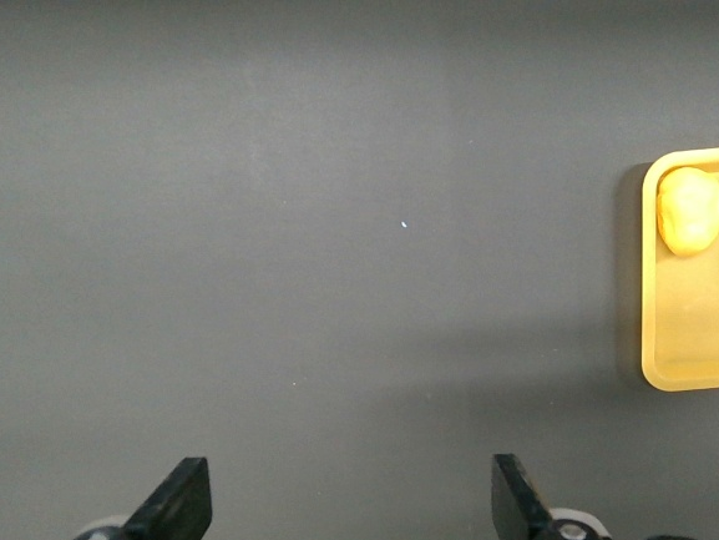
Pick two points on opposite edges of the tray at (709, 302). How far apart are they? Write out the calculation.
Real size ≈ 26.2 cm
Edges: (709, 149), (709, 387)
Size in pixels = 387 - 149 = 238 px
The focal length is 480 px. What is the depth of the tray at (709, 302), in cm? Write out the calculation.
Depth = focal length * real size / size in pixels = 480 * 26.2 / 238 = 52.8 cm
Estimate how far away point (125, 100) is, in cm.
51.9
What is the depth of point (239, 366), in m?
0.57
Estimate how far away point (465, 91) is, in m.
0.52
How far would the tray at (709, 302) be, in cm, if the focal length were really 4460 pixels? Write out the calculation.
Depth = focal length * real size / size in pixels = 4460 * 26.2 / 238 = 491.0 cm
